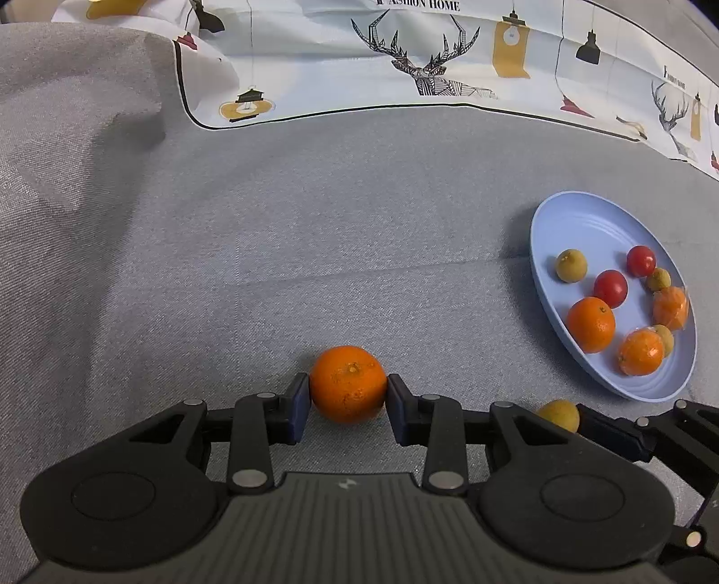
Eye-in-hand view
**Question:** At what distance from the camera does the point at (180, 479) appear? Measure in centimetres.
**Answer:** 5.5cm.

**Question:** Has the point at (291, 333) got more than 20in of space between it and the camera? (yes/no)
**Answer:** No.

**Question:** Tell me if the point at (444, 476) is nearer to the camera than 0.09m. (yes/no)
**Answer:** Yes.

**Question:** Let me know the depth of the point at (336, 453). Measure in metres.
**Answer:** 0.166m.

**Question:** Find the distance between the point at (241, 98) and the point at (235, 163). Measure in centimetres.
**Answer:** 15.1cm.

